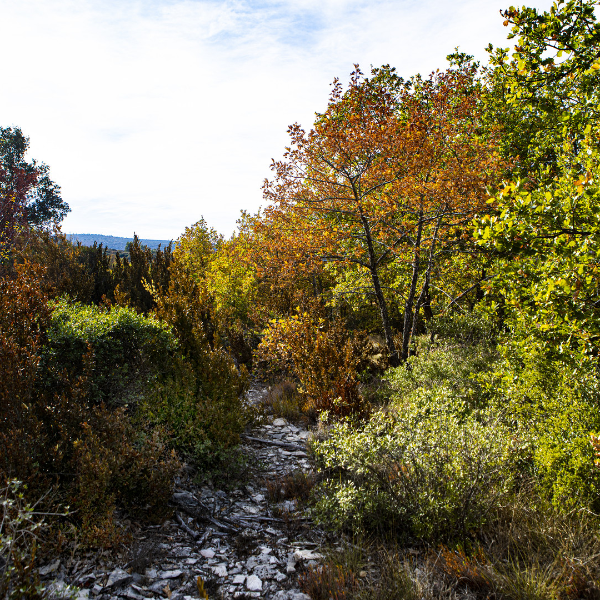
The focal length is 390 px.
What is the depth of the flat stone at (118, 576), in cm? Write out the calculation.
Edges: (108, 577), (132, 577)
Actual span ≈ 17.1 cm
Span in the image = 132 - 108 = 24 px
Depth = focal length * actual span / span in the image = 390 * 17.1 / 24 = 277.9 cm
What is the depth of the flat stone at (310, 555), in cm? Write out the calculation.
Edges: (293, 555), (323, 556)
Actual span ≈ 24.8 cm
Span in the image = sqrt((323 - 293)^2 + (556 - 555)^2) = 30 px
Depth = focal length * actual span / span in the image = 390 * 24.8 / 30 = 322.4 cm
